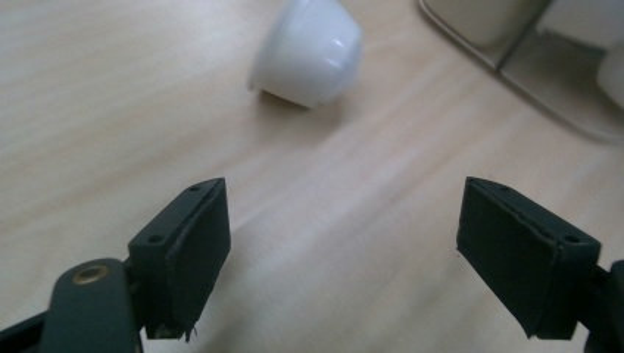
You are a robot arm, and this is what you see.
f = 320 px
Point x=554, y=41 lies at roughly nineteen centimetres from the camera.
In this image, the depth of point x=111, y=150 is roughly thirteen centimetres.
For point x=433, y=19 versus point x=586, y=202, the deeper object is point x=433, y=19.
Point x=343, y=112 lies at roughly fifteen centimetres from the camera.
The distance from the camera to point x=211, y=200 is eight centimetres.
